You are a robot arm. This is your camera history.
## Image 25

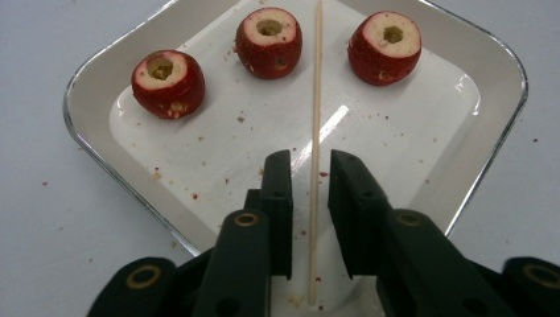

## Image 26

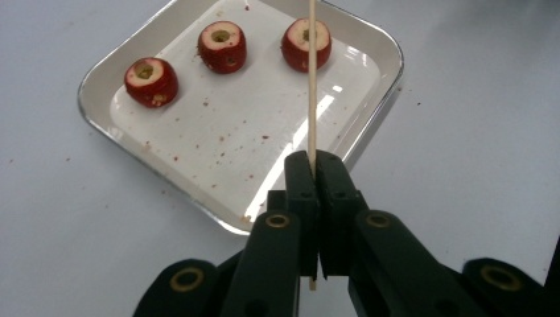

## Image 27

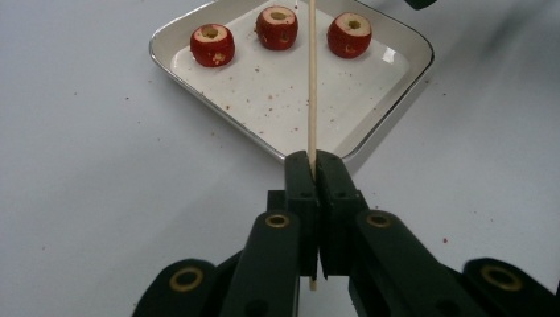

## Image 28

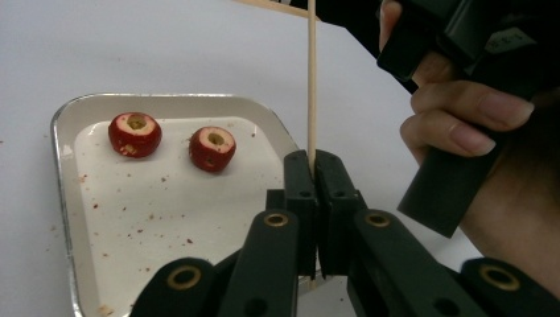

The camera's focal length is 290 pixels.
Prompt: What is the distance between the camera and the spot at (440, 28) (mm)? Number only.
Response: 125

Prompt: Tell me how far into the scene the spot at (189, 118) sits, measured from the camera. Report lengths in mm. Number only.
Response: 220

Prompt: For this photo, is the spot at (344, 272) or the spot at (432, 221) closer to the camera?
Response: spot at (344, 272)

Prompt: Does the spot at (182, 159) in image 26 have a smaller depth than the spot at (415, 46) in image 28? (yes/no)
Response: no

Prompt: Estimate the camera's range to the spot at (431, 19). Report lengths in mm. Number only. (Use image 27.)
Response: 251

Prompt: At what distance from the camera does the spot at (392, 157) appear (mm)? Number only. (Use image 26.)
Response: 164

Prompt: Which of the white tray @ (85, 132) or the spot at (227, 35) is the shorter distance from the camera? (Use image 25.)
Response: white tray @ (85, 132)

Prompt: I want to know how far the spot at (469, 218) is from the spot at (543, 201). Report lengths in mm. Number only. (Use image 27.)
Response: 48

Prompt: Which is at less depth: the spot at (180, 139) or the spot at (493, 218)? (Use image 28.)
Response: spot at (493, 218)

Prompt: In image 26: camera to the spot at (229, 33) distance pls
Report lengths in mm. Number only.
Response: 173

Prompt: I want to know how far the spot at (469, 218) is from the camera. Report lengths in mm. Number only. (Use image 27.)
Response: 150

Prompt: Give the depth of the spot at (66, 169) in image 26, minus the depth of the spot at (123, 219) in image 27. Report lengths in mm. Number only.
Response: 23

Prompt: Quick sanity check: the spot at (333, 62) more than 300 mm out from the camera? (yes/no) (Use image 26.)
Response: no

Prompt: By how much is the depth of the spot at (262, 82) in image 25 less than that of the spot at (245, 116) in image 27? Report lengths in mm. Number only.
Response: 38

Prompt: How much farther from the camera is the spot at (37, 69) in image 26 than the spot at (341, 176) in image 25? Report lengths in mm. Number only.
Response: 108

